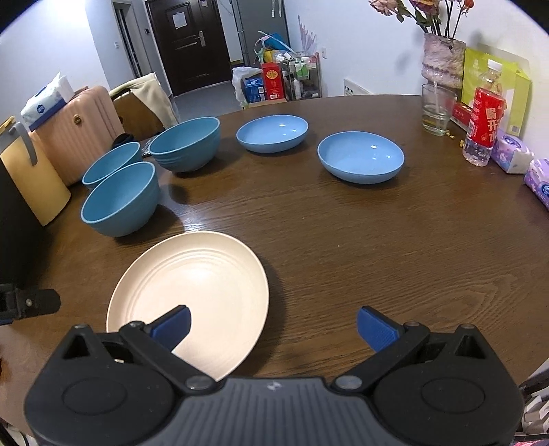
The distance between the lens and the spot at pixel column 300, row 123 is 49.4 cm.
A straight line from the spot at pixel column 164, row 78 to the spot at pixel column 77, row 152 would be 450.0 cm long.
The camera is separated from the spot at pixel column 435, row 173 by 38.1 cm.
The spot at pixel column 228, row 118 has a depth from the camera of 64.6 cm.
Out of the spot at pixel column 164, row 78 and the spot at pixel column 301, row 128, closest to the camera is the spot at pixel column 301, row 128.
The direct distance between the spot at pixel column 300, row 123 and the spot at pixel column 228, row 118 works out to 26.1 cm.
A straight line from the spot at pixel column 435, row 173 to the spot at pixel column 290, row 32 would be 286.3 cm long.
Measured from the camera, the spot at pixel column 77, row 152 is 51.2 cm away.
